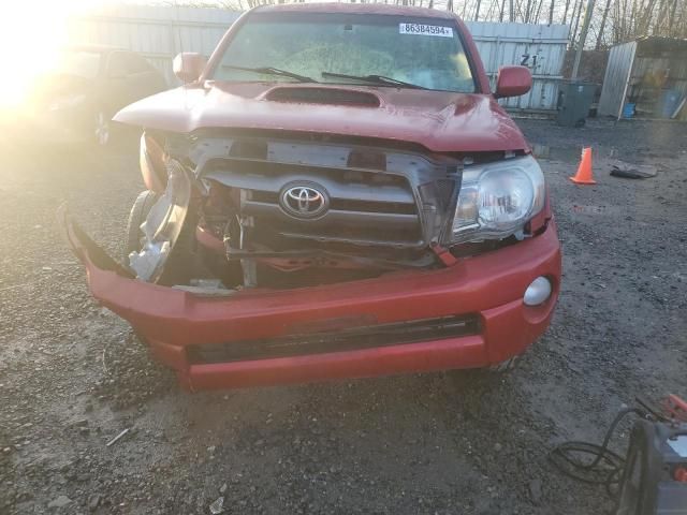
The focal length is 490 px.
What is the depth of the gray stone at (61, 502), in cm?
182.5
